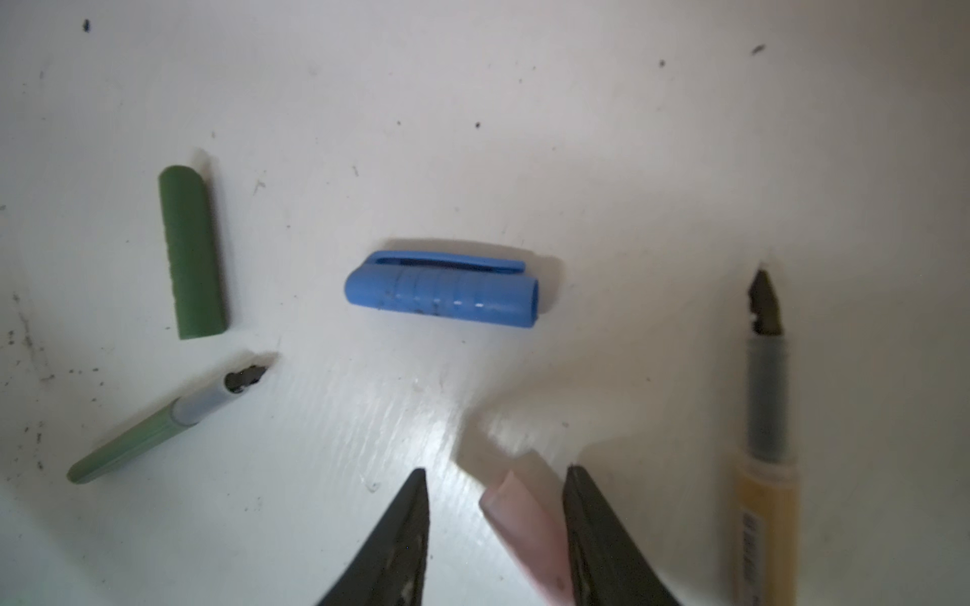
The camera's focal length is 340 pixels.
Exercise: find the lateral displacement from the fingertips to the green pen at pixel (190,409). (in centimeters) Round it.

Around 11 centimeters to the left.

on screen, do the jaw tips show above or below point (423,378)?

In the 2D image, the jaw tips are below point (423,378).

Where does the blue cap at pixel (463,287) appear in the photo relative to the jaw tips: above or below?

In the photo, the blue cap at pixel (463,287) is above the jaw tips.

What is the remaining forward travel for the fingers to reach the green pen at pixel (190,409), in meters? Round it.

It's 0.03 meters.

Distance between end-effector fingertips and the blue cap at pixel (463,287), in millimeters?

Distance is 53 millimeters.

